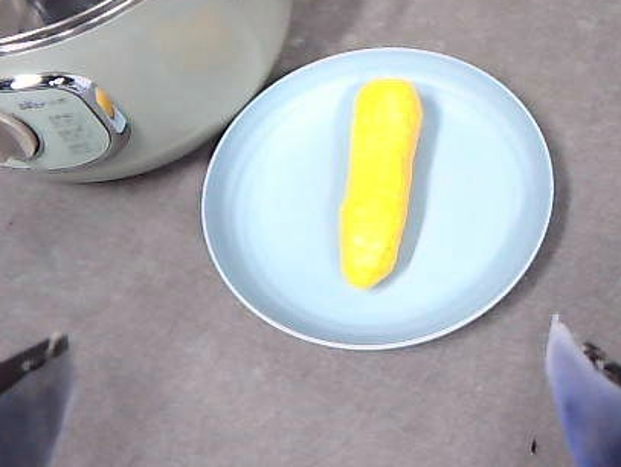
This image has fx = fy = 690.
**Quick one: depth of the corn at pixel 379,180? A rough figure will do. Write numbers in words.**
thirty-seven centimetres

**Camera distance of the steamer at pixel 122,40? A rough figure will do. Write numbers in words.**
thirty-five centimetres

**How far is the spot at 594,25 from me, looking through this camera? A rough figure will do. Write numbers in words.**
forty-four centimetres

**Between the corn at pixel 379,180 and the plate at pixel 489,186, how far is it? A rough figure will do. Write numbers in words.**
seven centimetres

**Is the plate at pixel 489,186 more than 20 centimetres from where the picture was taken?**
yes

